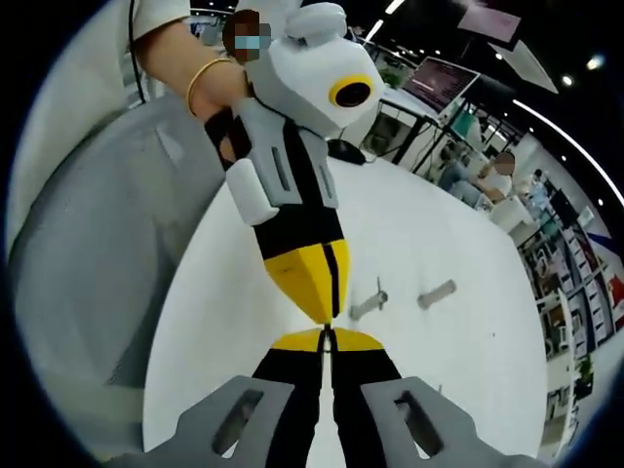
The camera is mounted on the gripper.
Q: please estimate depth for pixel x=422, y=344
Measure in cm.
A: The depth is 24.4 centimetres.
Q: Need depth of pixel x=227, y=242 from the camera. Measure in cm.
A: Roughly 23.9 centimetres from the viewpoint.
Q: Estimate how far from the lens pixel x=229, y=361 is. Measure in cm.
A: Looks like 16.2 centimetres.
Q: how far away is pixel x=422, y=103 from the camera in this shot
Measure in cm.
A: 54.0 centimetres, roughly.
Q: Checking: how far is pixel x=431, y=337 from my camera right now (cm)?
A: Its depth is about 25.5 centimetres.
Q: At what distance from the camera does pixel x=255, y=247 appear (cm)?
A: The depth is 25.0 centimetres.
